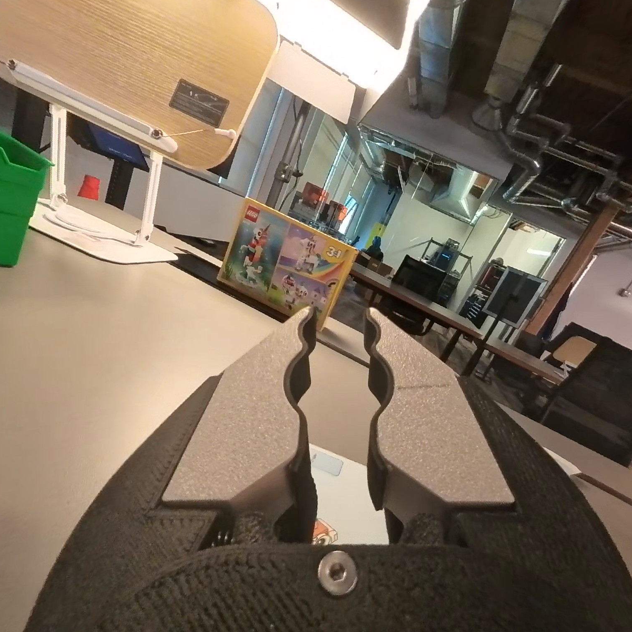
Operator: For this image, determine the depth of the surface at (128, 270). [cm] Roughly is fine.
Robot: Roughly 46 cm from the viewpoint.
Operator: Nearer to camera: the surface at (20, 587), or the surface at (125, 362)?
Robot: The surface at (20, 587) is the nearer one.
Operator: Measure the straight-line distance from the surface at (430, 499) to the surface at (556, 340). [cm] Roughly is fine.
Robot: It's about 273 cm.
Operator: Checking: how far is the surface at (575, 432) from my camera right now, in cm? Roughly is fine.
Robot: 169 cm, roughly.
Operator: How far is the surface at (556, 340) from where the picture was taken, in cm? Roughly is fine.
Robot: Its depth is about 222 cm.
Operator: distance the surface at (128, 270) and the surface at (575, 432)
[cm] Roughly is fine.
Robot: Estimated: 220 cm.
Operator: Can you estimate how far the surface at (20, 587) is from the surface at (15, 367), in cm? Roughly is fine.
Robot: It's about 14 cm.
